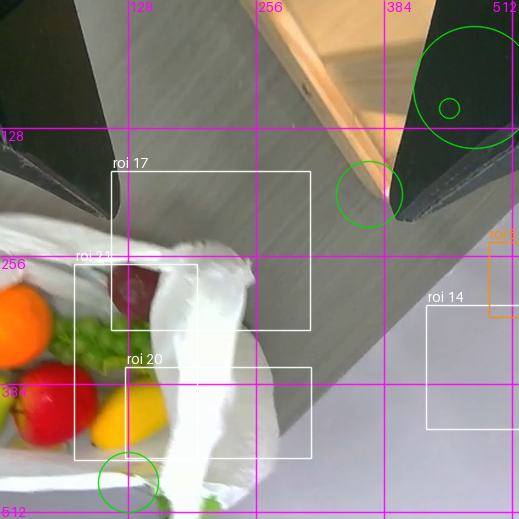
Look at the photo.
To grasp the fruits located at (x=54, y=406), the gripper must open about seven centimetres.
